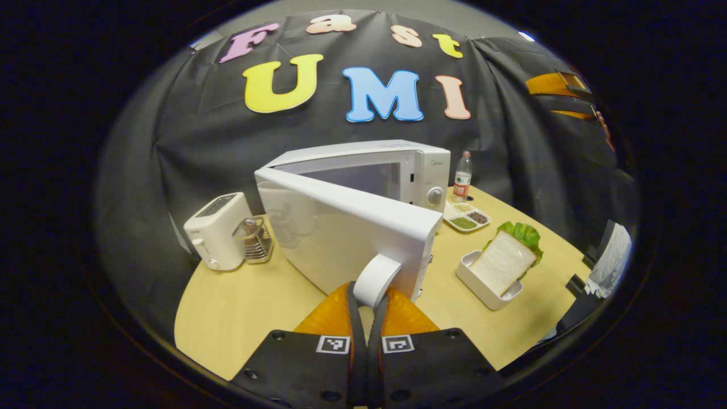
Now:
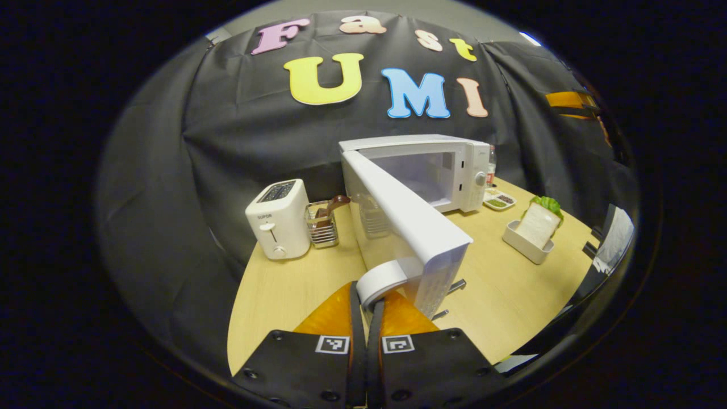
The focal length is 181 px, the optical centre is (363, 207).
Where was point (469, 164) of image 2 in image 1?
[419, 177]
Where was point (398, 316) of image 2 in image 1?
on the gripper
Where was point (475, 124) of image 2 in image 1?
[455, 127]
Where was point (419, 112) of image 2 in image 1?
[384, 115]
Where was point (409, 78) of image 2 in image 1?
[375, 77]
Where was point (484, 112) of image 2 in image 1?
[466, 114]
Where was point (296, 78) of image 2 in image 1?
[252, 85]
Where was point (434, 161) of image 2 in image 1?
[385, 173]
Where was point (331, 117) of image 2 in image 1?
[285, 124]
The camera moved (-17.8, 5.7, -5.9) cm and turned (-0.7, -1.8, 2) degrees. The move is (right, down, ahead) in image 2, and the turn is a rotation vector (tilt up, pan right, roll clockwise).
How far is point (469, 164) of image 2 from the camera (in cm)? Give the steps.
Match in image 1: (419, 177)
Lens distortion: too large to triangulate
Depth by eye: about 48.2 cm
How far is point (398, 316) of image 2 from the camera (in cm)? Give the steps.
Match in image 1: it moves with the camera, so can't triangulate
Depth by eye: about 9.2 cm
